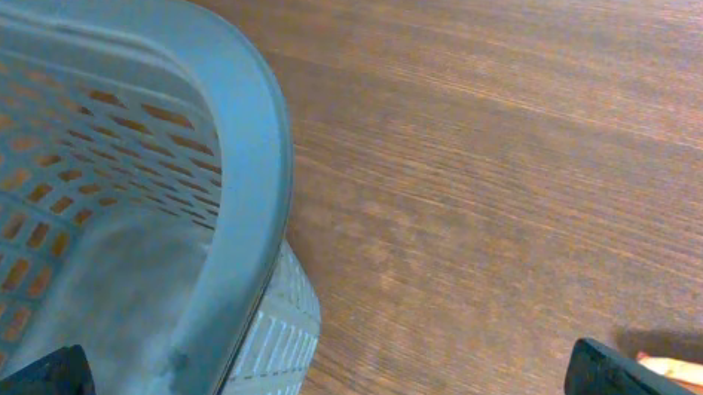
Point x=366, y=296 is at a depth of 15.5 inches.
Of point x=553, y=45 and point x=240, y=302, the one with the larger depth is point x=553, y=45.
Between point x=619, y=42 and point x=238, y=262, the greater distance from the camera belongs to point x=619, y=42.
